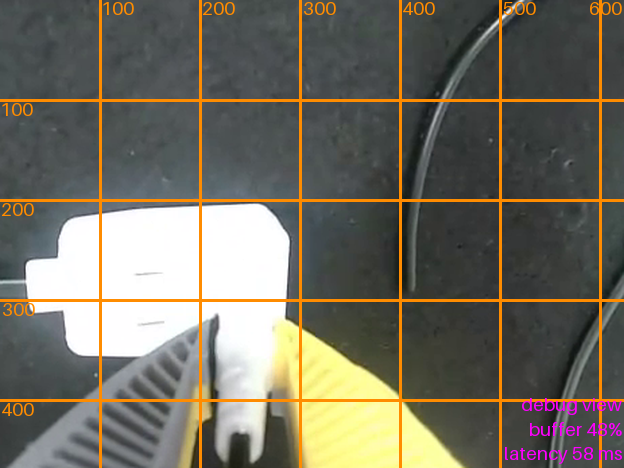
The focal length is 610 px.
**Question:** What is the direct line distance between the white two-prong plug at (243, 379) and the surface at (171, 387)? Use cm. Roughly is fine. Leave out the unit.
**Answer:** 2

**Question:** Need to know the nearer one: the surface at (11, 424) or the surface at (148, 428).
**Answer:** surface at (148, 428)

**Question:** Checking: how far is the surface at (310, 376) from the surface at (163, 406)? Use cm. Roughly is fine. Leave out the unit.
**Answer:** 3

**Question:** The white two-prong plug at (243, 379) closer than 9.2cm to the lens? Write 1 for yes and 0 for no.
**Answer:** 0

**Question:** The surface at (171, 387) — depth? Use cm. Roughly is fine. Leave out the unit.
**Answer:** 10

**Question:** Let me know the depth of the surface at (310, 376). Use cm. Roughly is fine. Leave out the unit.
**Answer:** 11

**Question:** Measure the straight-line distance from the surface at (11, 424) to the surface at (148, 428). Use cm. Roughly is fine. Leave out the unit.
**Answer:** 7

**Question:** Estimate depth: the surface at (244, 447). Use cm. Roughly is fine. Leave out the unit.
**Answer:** 11

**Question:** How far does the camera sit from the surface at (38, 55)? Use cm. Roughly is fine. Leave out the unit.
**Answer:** 12

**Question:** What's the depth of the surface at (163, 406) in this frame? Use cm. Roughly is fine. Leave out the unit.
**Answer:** 10

